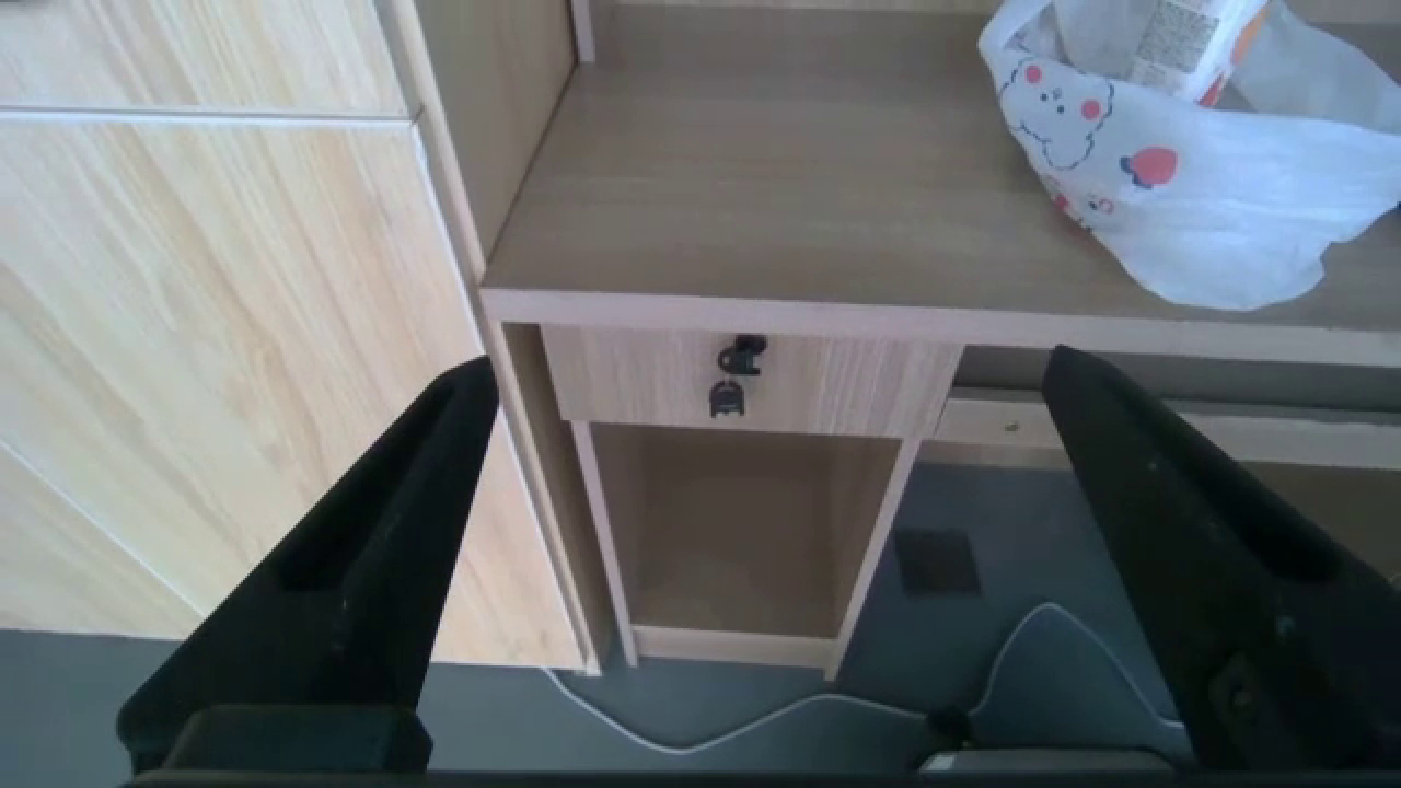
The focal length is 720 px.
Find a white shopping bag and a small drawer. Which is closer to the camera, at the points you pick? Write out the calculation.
White shopping bag: pixel (1218, 193), depth ≈ 40.9 cm
Small drawer: pixel (835, 386), depth ≈ 52.3 cm
Comparison: 40.9 < 52.3
Answer: white shopping bag
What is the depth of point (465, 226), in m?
0.447
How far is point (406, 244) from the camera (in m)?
0.438
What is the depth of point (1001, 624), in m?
1.026
